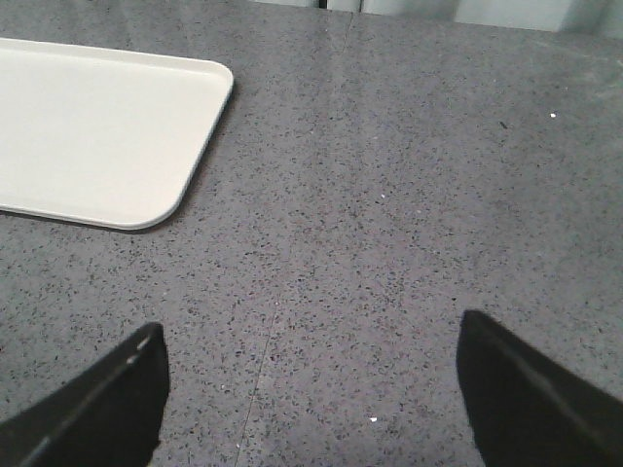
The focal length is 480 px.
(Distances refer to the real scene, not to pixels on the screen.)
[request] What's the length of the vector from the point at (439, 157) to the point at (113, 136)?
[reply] Straight line: 295 millimetres.
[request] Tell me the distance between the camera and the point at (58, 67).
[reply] That's 509 millimetres.
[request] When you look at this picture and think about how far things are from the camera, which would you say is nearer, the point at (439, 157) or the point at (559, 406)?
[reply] That's the point at (559, 406).
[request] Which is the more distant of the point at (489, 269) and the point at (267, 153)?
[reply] The point at (267, 153) is deeper.
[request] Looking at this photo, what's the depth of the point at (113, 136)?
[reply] The camera is 437 millimetres from the point at (113, 136).
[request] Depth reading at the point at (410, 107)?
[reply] It's 469 millimetres away.
